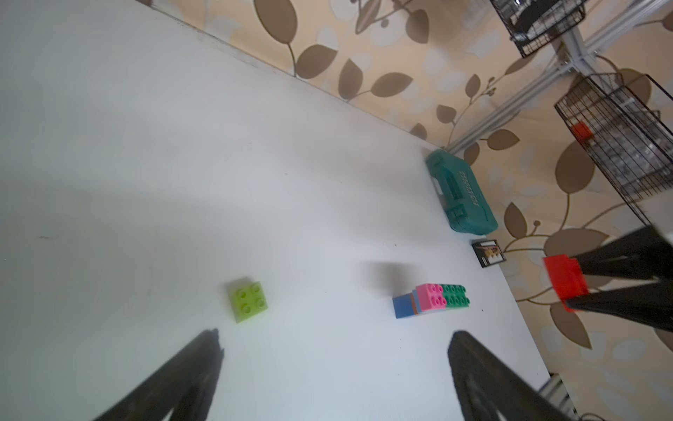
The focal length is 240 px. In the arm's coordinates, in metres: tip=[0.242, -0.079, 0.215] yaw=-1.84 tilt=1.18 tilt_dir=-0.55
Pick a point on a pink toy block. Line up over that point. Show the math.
Pink toy block: at (431, 299)
Going straight down, the gripper lands at: (221, 369)
Offset right in the image ≈ 0.231 m
Offset up in the image ≈ 0.079 m
Image right, in the arm's axes = (cos(yaw), sin(yaw)) = (cos(-1.84), sin(-1.84)) = (-0.266, -0.964)
Image up, in the arm's axes = (-sin(yaw), cos(yaw)) = (0.964, -0.266)
Move = offset right · image right + offset up · image up = 0.231 · (-0.266, -0.964) + 0.079 · (0.964, -0.266) = (0.015, -0.244) m
Target = tip + move = (0.242, -0.079) + (0.015, -0.244) = (0.257, -0.323) m
Length of the move = √(0.015² + (-0.244)²) = 0.244 m
Lined up before the move (within 0.02 m)? 0.244 ≥ 0.02, so no
